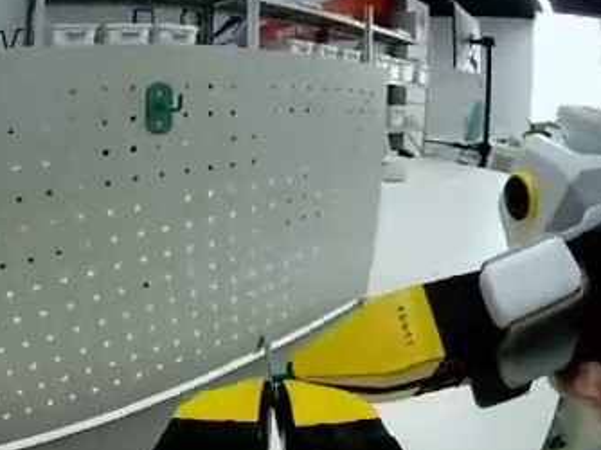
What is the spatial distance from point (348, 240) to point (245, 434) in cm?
48.4

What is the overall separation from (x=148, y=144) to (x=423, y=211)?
0.941m

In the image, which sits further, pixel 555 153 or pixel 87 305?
pixel 87 305

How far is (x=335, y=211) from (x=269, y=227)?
0.379ft

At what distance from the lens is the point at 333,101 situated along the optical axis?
0.450 metres

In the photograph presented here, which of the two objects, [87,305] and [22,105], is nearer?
[22,105]

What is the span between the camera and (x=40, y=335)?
271 mm

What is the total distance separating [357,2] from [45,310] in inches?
190.85

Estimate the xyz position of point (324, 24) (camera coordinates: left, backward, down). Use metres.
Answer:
(-0.268, -3.377, -1.958)

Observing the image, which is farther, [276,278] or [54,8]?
[54,8]

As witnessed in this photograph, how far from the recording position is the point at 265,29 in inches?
130.09

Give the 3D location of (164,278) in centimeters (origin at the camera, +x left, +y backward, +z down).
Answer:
(13.1, -35.1, 5.3)

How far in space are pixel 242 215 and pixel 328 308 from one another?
9.47 inches

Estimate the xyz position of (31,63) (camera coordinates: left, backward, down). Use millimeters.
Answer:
(197, -211, -117)

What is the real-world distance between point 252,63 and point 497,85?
5.659 m

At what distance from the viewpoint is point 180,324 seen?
0.381m

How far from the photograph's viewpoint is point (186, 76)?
0.308 meters

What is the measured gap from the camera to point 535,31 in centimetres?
428.0

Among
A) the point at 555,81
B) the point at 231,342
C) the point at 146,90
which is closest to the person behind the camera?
the point at 146,90

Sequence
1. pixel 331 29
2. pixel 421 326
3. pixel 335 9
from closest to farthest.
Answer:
pixel 421 326, pixel 331 29, pixel 335 9

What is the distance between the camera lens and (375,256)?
2.619 feet

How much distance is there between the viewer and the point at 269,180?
0.412 meters

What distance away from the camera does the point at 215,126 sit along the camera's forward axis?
13.55 inches
